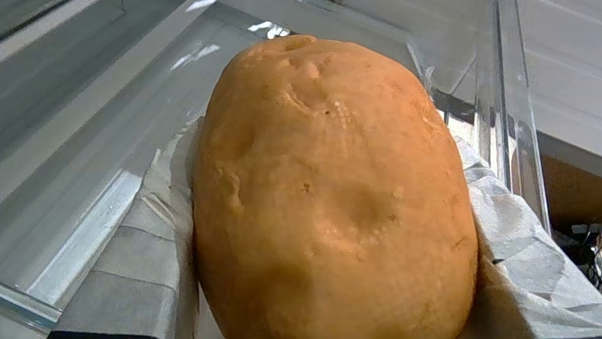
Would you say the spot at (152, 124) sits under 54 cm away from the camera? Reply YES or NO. YES
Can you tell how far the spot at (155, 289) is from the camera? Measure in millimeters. 76 mm
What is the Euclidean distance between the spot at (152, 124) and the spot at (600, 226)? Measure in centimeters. 119.0 cm
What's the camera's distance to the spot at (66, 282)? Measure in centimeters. 26.0 cm
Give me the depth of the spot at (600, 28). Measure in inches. 16.0 in
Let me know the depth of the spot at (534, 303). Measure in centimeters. 8.0 cm
